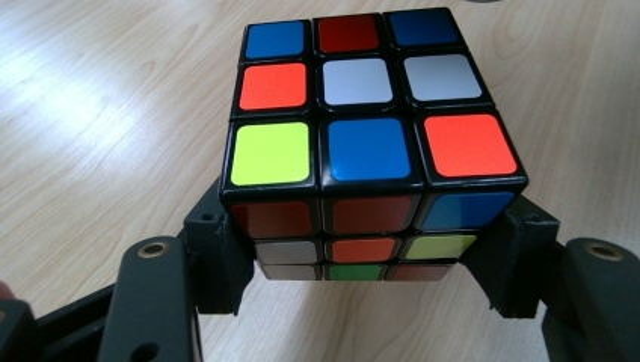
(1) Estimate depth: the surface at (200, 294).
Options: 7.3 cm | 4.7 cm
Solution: 7.3 cm
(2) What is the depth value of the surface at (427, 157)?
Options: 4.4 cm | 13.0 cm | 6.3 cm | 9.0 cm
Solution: 6.3 cm
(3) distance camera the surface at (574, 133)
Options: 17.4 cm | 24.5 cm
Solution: 17.4 cm
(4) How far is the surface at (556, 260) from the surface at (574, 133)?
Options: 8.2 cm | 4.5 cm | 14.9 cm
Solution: 14.9 cm
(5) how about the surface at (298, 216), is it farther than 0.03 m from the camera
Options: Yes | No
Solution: Yes
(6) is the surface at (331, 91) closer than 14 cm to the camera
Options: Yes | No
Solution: Yes
